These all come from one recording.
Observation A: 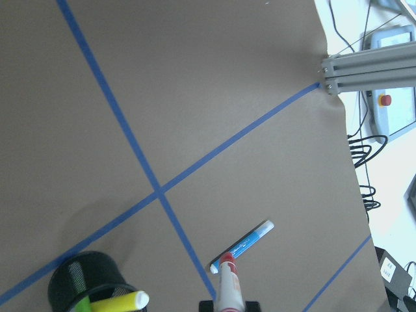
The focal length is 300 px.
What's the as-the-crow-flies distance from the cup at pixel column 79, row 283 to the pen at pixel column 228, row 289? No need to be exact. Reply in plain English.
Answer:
approx 212 millimeters
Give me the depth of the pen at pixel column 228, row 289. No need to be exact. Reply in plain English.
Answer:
It's 165 millimeters away.
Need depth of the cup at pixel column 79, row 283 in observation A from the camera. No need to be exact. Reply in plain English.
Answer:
The depth is 310 millimeters.
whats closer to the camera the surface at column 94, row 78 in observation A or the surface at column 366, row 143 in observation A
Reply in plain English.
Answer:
I'd say the surface at column 94, row 78 in observation A.
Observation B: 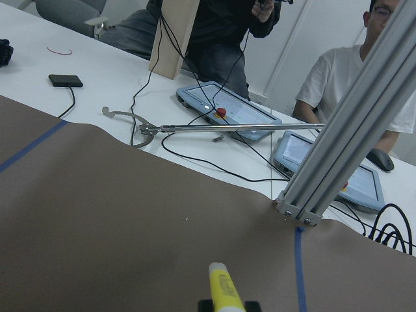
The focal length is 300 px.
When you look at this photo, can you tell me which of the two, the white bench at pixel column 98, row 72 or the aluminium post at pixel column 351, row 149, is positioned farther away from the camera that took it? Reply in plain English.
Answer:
The white bench, I'd say.
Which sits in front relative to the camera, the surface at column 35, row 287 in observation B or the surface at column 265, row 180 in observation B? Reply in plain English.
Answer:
The surface at column 35, row 287 in observation B, it seems.
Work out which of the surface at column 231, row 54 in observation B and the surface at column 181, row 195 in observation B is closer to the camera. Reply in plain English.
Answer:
The surface at column 181, row 195 in observation B, by the look of it.
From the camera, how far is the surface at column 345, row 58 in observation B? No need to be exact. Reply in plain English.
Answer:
It's roughly 1348 millimeters from the lens.
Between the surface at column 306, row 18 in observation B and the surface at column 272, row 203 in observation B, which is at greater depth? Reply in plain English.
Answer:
The more distant is the surface at column 306, row 18 in observation B.
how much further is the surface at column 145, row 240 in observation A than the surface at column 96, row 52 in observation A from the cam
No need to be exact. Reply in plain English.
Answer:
59 millimeters farther.
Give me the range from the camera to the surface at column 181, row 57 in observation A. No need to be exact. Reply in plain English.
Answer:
It's 409 millimeters away.
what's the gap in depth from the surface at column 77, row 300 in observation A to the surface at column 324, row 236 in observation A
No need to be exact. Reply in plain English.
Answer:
That's about 329 millimeters.
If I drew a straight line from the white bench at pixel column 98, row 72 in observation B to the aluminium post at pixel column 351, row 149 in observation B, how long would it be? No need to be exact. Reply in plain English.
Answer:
Looks like 771 millimeters.
